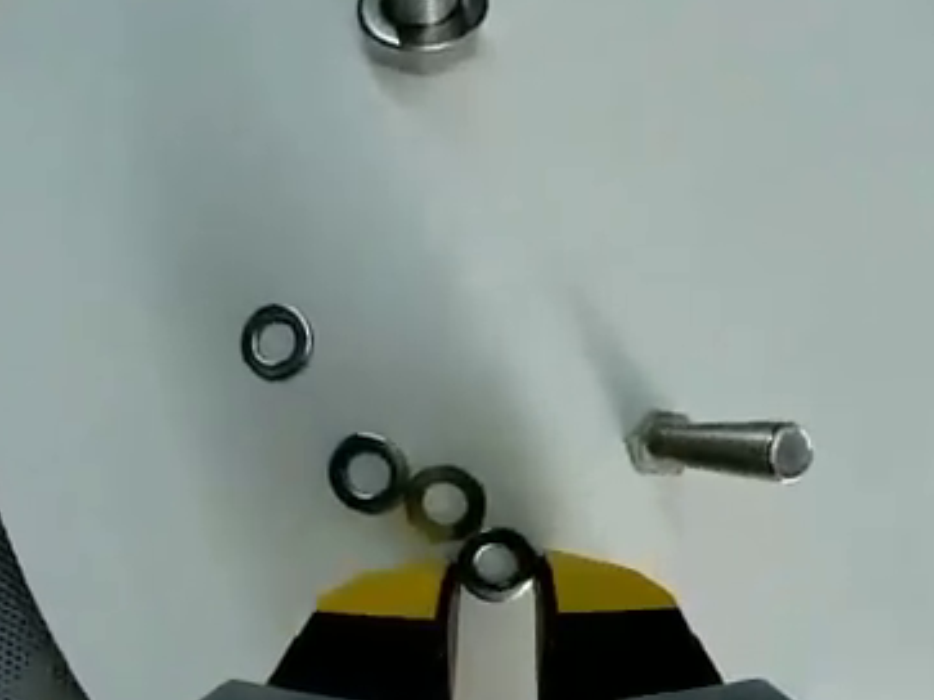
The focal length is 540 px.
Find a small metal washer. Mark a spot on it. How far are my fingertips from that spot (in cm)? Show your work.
Where the fingertips would meet: at (514, 538), depth ≈ 12.8 cm
Small metal washer: at (276, 315), depth ≈ 13.9 cm
Forward = object depth - fingertip depth = 13.9 - 12.8 = 1.1 cm
Right of the fingertips ≈ -6.3 cm
Down from the fingertips ≈ -5.6 cm
Total distance = sqrt(forward^2 + right^2 + down^2) = sqrt(1.1^2 + (-6.3)^2 + (-5.6)^2) = 8.5 cm
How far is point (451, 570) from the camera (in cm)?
10.2
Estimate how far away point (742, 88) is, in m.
0.157
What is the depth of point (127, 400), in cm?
13.4
